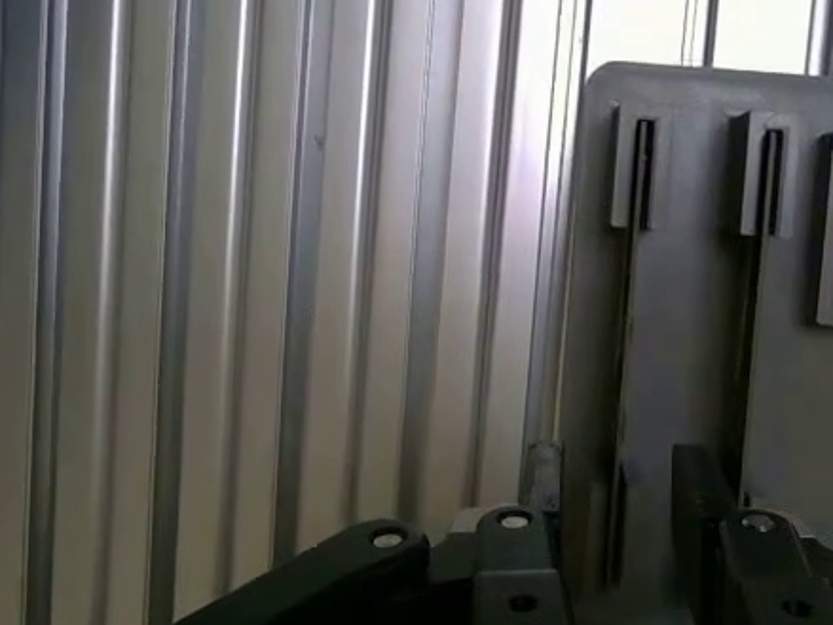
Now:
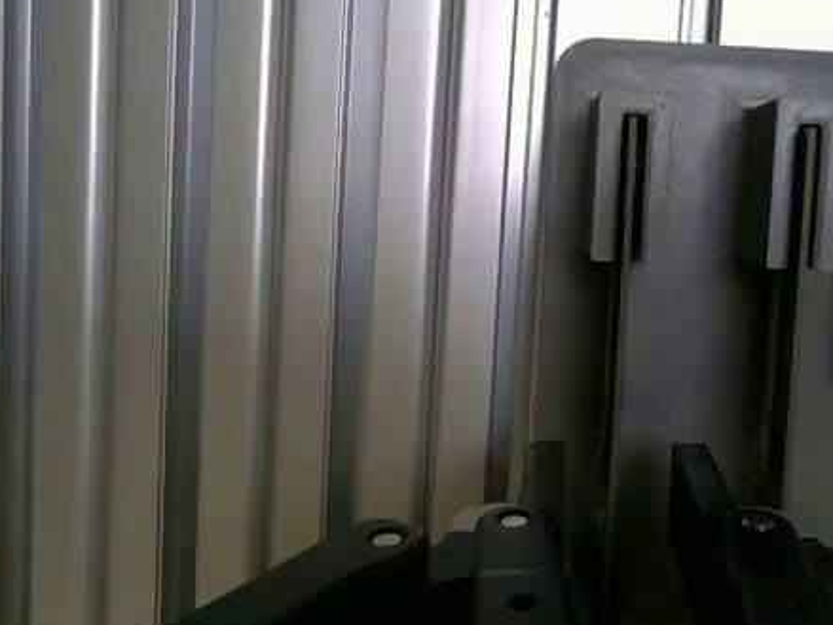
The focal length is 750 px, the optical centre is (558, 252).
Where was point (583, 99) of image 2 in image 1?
[607, 108]
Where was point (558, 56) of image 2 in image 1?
[589, 74]
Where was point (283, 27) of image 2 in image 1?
[381, 50]
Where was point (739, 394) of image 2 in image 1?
[721, 333]
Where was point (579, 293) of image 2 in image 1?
[602, 255]
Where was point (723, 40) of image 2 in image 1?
[715, 63]
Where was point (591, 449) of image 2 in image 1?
[608, 373]
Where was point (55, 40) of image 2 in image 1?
[211, 58]
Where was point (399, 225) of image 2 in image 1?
[466, 201]
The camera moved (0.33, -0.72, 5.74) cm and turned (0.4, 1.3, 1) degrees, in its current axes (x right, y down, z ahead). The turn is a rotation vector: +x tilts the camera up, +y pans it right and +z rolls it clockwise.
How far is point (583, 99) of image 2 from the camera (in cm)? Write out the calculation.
In image 1: (607, 108)
Lens distortion: small
Corrected for the turn = (607, 108) rotated by (-0.4, -1.3, -1) degrees = (587, 113)
Disparity in y = 113 − 99 = 14 px
Pixels from centre = 113 − 252 = -139 px
Depth = (focal length × move down − pixels from centre × move ahead) / disparity = (750 × (-0.72) − (-139) × 5.74) / 14 = (-540 − (-797.86)) / 14 = 257.86 / 14 = 18.4 cm
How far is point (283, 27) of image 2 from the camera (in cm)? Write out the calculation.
In image 1: (381, 50)
Lens distortion: small
Corrected for the turn = (381, 50) rotated by (-0.4, -1.3, -1) degrees = (360, 58)
Disparity in x = 360 − 283 = 77 px
Pixels from centre = 360 − 558 = -198 px
Depth = (focal length × move right − pixels from centre × move ahead) / disparity = (750 × 0.33 − (-198) × 5.74) / 77 = (247.5 − (-1136.52)) / 77 = 1384.02 / 77 = 18.0 cm
